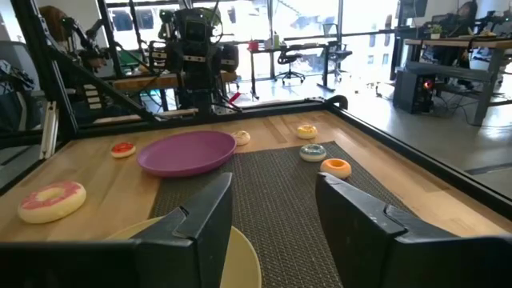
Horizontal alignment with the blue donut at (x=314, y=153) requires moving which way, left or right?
Easy: right.
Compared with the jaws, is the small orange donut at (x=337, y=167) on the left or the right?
Right, that's it.
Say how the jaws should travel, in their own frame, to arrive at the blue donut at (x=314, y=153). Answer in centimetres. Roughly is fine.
Go 10 cm right, 13 cm down and 36 cm forward.
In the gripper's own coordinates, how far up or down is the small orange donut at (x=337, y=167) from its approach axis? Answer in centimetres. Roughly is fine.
You'd move 13 cm down.
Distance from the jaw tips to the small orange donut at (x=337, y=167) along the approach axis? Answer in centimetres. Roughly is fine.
29 cm forward.
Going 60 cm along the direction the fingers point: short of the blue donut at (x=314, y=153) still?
no
